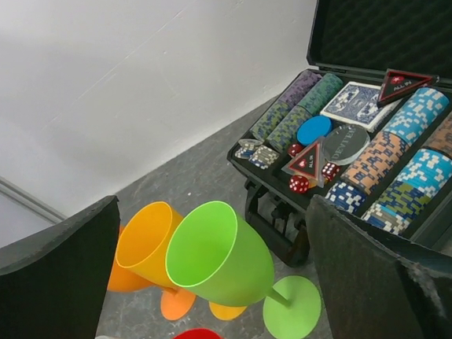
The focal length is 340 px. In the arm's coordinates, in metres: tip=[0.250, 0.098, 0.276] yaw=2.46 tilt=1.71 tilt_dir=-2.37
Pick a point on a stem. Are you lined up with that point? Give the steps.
Stem: pixel (288, 304)
Going straight down, the gripper lands: below the picture
Gap right in the picture ≈ -0.096 m
Gap up in the picture ≈ 0.087 m
Picture right, in the arm's axes = (cos(yaw), sin(yaw)) = (cos(2.46), sin(2.46)) = (-0.777, 0.630)
Picture up, in the arm's axes = (-sin(yaw), cos(yaw)) = (-0.630, -0.777)
Move = gap right × picture right + gap up × picture up = -0.096 × (-0.777, 0.630) + 0.087 × (-0.630, -0.777) = (0.020, -0.128) m
Target = tip + move = (0.250, 0.098) + (0.020, -0.128) = (0.270, -0.030) m
Length of the move = √(0.020² + (-0.128)²) = 0.130 m
Lined up (within 0.02 m)? 0.130 ≥ 0.02, so no
